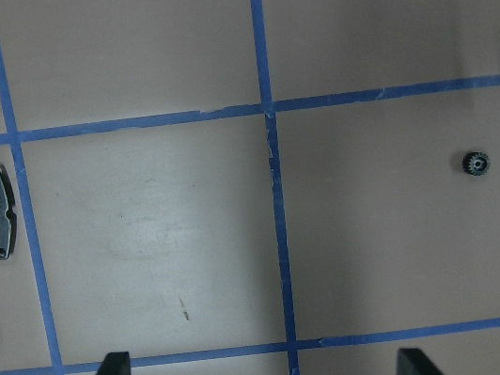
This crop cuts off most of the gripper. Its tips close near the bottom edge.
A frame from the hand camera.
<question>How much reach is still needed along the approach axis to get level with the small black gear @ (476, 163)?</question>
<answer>25.6 cm</answer>
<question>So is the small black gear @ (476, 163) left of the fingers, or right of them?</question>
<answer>Right</answer>
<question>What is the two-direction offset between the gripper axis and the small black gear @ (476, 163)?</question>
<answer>Right by 21.8 cm and up by 6.6 cm</answer>
